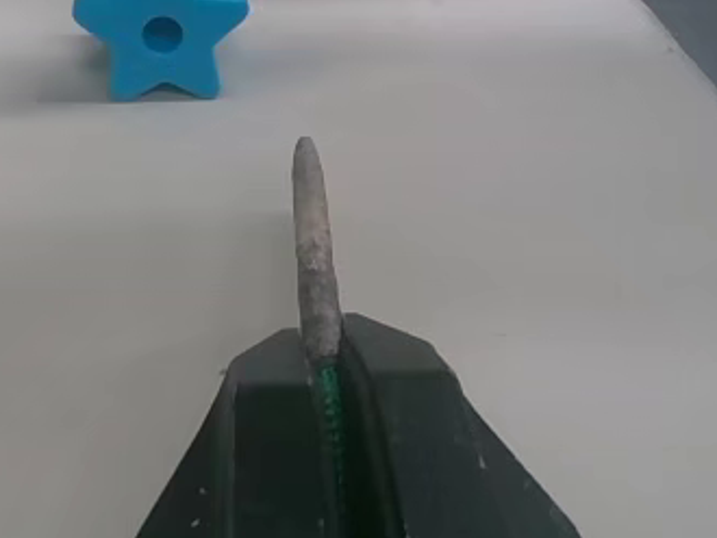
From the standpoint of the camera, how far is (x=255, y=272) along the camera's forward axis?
13.0 cm

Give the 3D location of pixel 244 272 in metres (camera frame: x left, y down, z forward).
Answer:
(0.018, 0.000, 0.130)

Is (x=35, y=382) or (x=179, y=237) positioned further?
(x=179, y=237)

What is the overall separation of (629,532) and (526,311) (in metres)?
0.04

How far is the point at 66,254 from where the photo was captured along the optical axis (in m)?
0.13

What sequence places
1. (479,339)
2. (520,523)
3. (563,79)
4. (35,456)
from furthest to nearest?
(563,79), (479,339), (35,456), (520,523)

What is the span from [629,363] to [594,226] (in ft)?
0.10

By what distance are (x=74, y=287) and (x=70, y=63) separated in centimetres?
7.0

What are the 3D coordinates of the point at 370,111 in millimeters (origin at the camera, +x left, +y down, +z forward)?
(-2, -31, 171)

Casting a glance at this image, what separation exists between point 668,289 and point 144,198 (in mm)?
85

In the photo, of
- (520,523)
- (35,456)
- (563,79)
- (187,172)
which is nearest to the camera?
(520,523)

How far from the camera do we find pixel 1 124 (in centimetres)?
15.5

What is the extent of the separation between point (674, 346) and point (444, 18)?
0.348 feet

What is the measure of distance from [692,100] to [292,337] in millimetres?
127

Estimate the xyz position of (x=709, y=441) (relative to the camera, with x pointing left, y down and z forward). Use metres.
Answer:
(-0.045, 0.022, 0.116)

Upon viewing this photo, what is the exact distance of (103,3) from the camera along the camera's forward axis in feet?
0.50

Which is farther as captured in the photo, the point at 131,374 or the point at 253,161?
the point at 253,161

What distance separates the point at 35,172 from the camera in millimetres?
145

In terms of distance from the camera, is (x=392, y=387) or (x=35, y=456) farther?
(x=35, y=456)

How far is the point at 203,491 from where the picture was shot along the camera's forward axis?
0.07 metres

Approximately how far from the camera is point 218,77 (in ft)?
0.55

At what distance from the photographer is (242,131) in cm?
16.1

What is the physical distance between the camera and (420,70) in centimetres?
18.5
